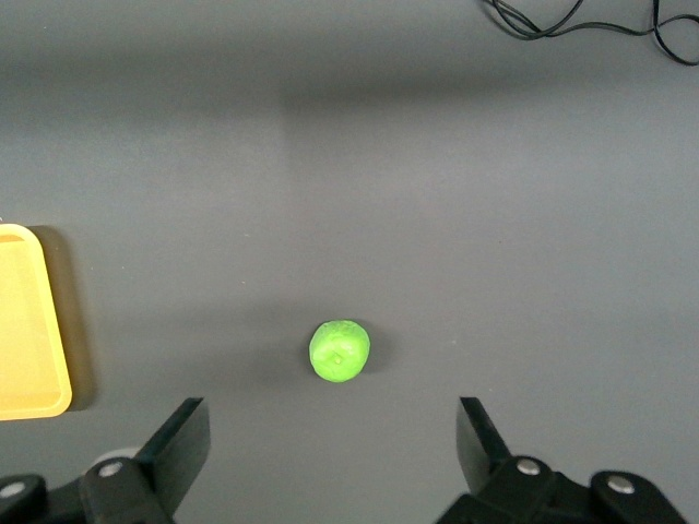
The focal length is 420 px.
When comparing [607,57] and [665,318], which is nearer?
[607,57]

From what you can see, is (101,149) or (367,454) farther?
(367,454)

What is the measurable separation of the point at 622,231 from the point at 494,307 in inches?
7.38

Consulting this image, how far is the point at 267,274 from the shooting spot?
1.840ft

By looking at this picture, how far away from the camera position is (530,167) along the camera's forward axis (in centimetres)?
52.8

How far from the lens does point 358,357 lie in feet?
1.674

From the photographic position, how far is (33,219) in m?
0.557

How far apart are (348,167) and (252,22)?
209mm

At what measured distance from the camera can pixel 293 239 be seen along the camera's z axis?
55.2 cm

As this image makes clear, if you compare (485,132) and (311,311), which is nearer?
(485,132)

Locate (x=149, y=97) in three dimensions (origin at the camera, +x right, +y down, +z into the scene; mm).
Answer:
(-255, -208, 526)

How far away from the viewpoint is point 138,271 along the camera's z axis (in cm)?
56.5

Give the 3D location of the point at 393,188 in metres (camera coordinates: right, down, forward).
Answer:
(0.052, -0.096, 0.537)

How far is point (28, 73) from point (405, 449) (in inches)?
27.56

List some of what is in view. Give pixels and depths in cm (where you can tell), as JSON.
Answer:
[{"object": "cable", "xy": [591, 24]}, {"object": "apple", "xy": [340, 352], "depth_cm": 50.3}]

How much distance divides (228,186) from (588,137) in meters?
0.455

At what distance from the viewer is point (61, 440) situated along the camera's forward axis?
61.2cm

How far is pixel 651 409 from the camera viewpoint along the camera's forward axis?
57.9 centimetres
